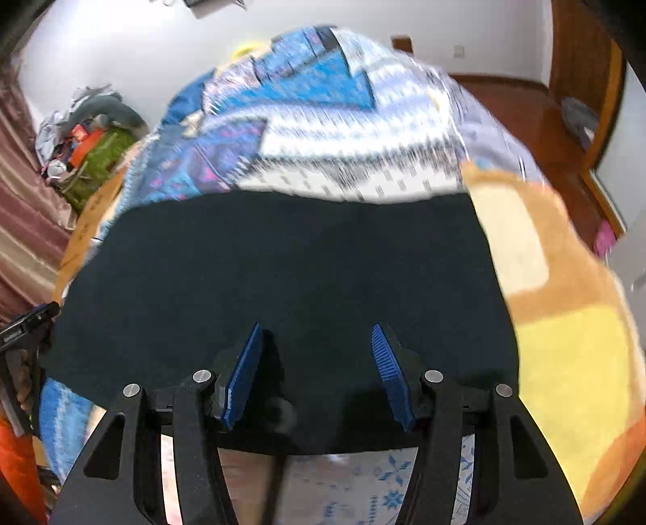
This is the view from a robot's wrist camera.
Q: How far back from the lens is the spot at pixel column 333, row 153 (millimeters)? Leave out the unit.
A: 273
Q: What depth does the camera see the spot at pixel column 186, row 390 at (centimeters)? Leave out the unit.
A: 6.5
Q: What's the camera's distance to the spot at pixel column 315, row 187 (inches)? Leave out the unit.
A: 9.2
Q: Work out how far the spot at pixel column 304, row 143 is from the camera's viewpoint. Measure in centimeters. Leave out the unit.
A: 28.1
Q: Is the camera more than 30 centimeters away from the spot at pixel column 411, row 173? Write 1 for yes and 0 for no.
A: 0
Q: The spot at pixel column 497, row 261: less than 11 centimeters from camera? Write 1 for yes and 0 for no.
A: 0
